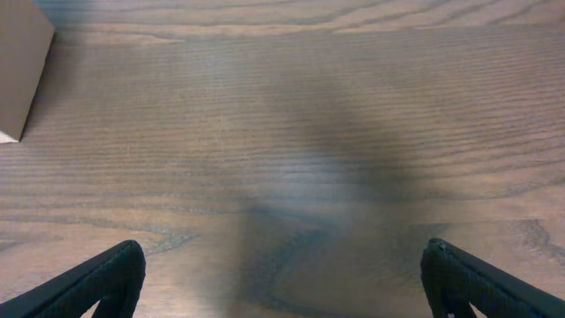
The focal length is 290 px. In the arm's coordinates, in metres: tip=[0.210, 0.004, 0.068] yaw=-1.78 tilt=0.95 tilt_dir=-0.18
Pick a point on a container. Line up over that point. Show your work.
Container: pixel (21, 65)
Spot straight below the gripper: (285, 287)
Gap right in the image ≈ -0.214 m
Gap up in the image ≈ 0.159 m
Image right, in the arm's axes = (cos(yaw), sin(yaw)) = (cos(-1.78), sin(-1.78)) = (-0.208, -0.978)
Image up, in the arm's axes = (-sin(yaw), cos(yaw)) = (0.978, -0.208)
Move = gap right * image right + gap up * image up = -0.214 * (-0.208, -0.978) + 0.159 * (0.978, -0.208) = (0.200, 0.176) m
New position = tip + move = (0.210, 0.004) + (0.200, 0.176) = (0.410, 0.180) m
Length of the move = sqrt(0.200^2 + 0.176^2) = 0.266 m
Lined up before the move (within 0.02 m)? 0.266 >= 0.02, so no
